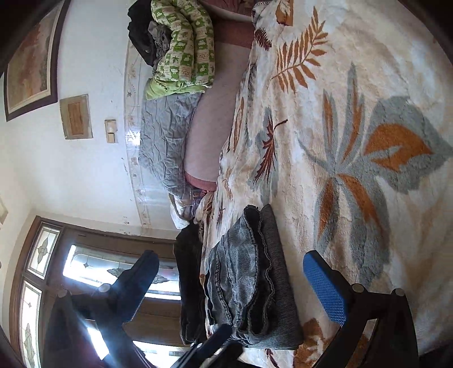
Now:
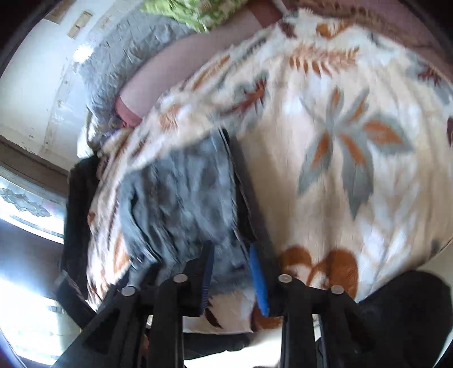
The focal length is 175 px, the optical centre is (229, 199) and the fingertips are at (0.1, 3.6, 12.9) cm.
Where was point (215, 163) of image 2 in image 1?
[246, 250]
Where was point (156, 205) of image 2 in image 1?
[218, 283]
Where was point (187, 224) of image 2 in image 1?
[235, 299]
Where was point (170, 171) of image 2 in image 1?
[223, 255]
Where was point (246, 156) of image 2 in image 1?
[277, 225]
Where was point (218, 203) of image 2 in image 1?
[245, 287]
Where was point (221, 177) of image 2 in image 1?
[251, 263]
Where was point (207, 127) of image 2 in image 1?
[250, 196]
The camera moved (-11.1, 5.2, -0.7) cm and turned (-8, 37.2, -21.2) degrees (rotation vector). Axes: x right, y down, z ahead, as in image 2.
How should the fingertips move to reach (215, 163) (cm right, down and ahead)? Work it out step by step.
In image 1: (246, 250)
Lens distortion: small
Corrected for the turn = (246, 250) rotated by (8, -37.2, 21.2) degrees = (105, 211)
Parallax in x = 105 - 215 = -110 px
Pixels from centre = 105 - 229 = -124 px
Depth = (focal length × move right - pixels from centre × move ahead) / parallax = (175 × (-11.1) - (-124) × (-0.7)) / (-110) = (-1942.5 - 86.8) / (-110) = -2029.3 / (-110) = 18.4 cm
Right of the camera = (x - centre x) × depth / focal length = (215 - 229) × 18.4 / 175 = -1.5 cm
Down from the camera = (y - centre y) × depth / focal length = (163 - 199) × 18.4 / 175 = -3.8 cm
Offset = (right, down, depth) - fingertips = (-1.5, -3.8, 18.4) - (0.1, 3.6, 12.9) = (-1.6, -7.4, 5.5) cm
Would the fingertips close on that exact spot? no
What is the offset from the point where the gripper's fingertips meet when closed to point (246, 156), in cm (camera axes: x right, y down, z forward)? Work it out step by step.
In image 1: (277, 225)
Lens distortion: small
Corrected for the turn = (277, 225) rotated by (8, -37.2, 21.2) degrees = (153, 195)
Parallax in x = 153 - 246 = -93 px
Pixels from centre = 153 - 229 = -76 px
Depth = (focal length × move right - pixels from centre × move ahead) / parallax = (175 × (-11.1) - (-76) × (-0.7)) / (-93) = (-1942.5 - 53.2) / (-93) = -1995.7 / (-93) = 21.5 cm
Right of the camera ≈ 2.1 cm
Down from the camera ≈ -5.5 cm
Offset = (right, down, depth) - fingertips = (2.1, -5.5, 21.5) - (0.1, 3.6, 12.9) = (2.0, -9.1, 8.6) cm
Would the fingertips close on that exact spot? no
